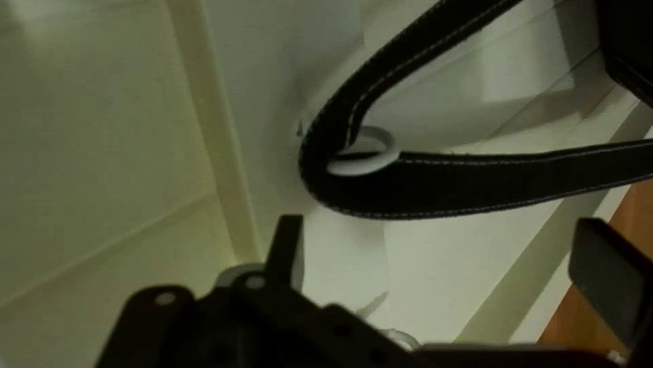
The distance from the camera to the white hook located at [365, 167] is 8.1 inches.
The black strap located at [500, 184] appears at a camera distance of 10.4 inches.
The depth of the point at [285, 277] is 4.9 inches.
Between the point at [440, 273] and the point at [78, 260], the nearer to the camera turns out to be the point at [78, 260].
From the viewpoint, the point at [166, 9] is farther than the point at [650, 315] by approximately 3.9 inches.
In the real scene, the white hook located at [365, 167] and the black strap located at [500, 184] are separated by 3.9 inches, point to point.
The point at [205, 127] is at a depth of 8.4 inches.
From the point at [166, 9] to the point at [285, 277] it is 5.0 inches.
